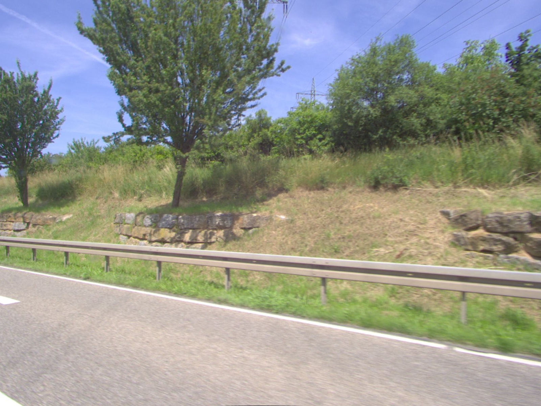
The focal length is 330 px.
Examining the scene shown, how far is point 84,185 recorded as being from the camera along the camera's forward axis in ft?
59.7

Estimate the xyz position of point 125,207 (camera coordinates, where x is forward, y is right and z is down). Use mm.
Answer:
(14294, -6349, 206)

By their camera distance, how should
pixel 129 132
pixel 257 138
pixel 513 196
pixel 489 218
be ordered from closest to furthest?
1. pixel 489 218
2. pixel 513 196
3. pixel 129 132
4. pixel 257 138

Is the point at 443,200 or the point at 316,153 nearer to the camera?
the point at 443,200

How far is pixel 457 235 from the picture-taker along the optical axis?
22.6 ft

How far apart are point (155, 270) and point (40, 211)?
38.1ft

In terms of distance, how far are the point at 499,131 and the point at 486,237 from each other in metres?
4.94

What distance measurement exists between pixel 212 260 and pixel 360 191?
529 cm

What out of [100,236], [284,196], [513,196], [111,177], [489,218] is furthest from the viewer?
[111,177]

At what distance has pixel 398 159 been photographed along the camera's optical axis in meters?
10.5

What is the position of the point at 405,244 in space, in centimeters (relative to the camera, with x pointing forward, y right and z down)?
(756, 303, 91)

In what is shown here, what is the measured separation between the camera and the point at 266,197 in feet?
37.3

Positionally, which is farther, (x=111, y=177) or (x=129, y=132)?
(x=111, y=177)

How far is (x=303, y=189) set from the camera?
440 inches

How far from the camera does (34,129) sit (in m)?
15.6

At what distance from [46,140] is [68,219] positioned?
463 cm

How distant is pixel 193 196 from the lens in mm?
13655

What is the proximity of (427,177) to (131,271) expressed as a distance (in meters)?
8.42

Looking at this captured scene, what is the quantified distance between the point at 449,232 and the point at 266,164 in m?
6.77

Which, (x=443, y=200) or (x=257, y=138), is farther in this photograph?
(x=257, y=138)

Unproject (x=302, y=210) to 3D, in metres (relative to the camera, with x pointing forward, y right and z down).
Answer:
(10.08, 0.96, 0.21)

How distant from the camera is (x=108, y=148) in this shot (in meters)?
22.4

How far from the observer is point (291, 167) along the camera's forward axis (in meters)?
12.7
